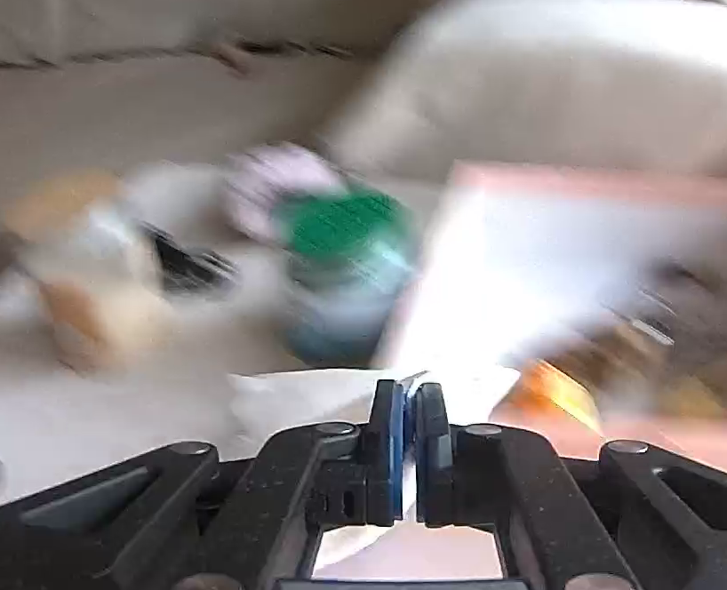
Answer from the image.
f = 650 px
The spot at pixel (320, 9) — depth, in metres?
~1.038 m
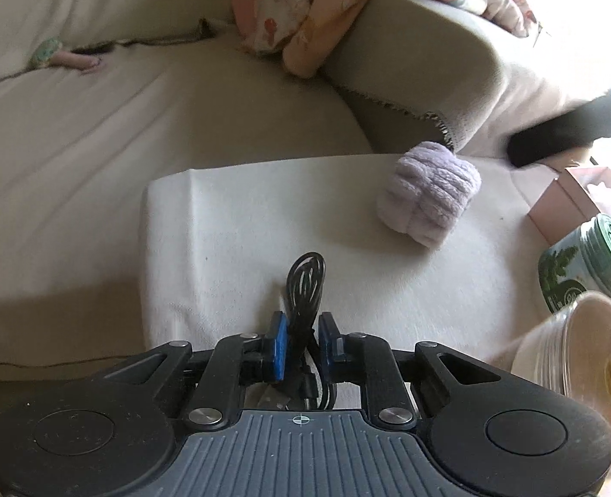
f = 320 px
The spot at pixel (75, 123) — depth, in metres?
~0.335 m
